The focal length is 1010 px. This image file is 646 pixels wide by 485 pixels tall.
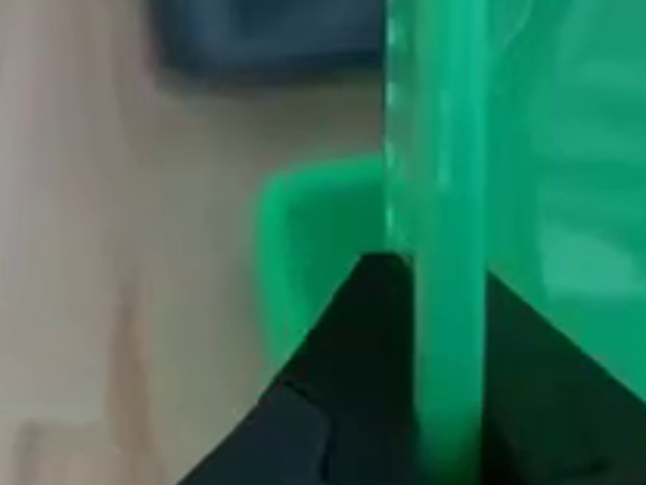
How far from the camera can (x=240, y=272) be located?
0.300 metres

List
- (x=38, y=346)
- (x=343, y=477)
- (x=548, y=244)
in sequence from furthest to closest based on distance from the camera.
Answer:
1. (x=38, y=346)
2. (x=548, y=244)
3. (x=343, y=477)

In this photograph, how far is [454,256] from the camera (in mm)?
75

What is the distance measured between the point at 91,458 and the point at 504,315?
0.699ft

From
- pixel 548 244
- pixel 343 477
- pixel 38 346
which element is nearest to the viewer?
pixel 343 477

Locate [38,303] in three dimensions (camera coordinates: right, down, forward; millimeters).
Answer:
(-79, 16, 278)

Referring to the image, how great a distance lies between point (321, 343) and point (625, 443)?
25mm

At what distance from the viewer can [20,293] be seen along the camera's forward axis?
276mm

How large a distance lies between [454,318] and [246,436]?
0.059ft

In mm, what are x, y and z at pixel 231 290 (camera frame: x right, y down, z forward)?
(-27, 13, 298)

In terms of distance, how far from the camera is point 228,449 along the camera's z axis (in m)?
0.065

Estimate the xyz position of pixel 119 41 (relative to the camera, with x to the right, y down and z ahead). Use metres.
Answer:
(-0.061, -0.060, 0.294)

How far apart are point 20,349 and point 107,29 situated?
96 millimetres

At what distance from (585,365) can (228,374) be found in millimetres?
224

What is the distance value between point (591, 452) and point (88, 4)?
25.6 centimetres

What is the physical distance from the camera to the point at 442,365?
0.246ft

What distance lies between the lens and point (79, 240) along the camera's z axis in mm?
284

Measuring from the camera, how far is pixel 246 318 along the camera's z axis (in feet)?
0.982

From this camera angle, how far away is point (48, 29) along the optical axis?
0.940 ft

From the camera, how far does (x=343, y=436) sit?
0.067 metres

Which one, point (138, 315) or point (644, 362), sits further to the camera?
point (138, 315)

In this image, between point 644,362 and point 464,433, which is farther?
point 644,362

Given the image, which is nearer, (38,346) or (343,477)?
(343,477)
